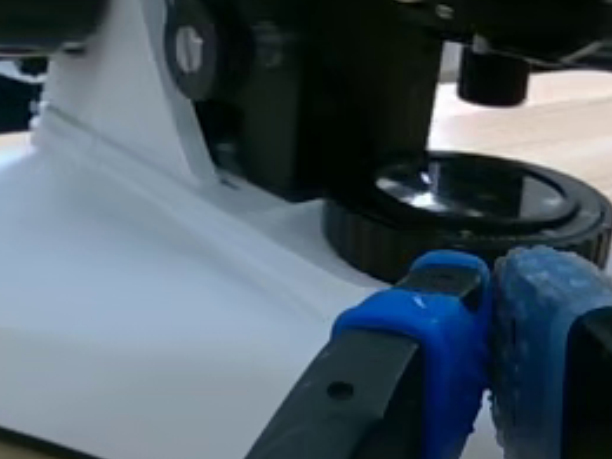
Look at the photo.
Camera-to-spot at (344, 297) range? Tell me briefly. About 18.6 cm.
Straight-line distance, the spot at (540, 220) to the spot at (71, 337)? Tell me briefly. Straight line: 11.0 cm.
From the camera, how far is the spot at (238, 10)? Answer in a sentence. The spot at (238, 10) sits about 21.5 cm away.
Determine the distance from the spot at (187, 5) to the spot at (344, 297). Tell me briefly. Around 7.3 cm.
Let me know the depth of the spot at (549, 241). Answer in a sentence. The spot at (549, 241) sits about 18.0 cm away.
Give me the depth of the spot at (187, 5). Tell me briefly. Maybe 20.6 cm.
